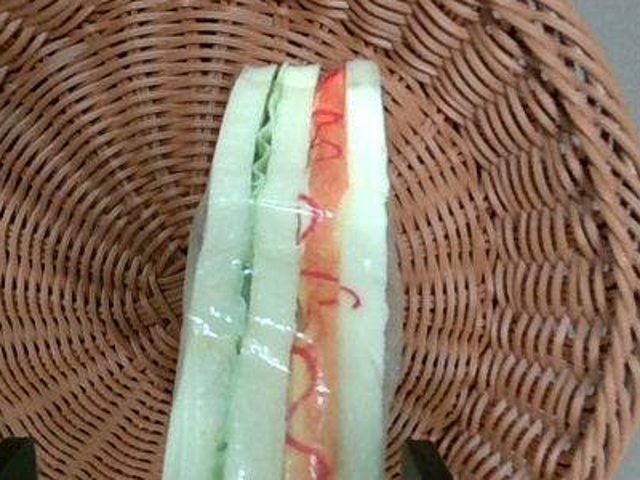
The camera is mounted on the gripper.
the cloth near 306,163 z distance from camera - not found
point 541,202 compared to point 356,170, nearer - point 356,170
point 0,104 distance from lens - 22.6cm
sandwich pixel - 288,322
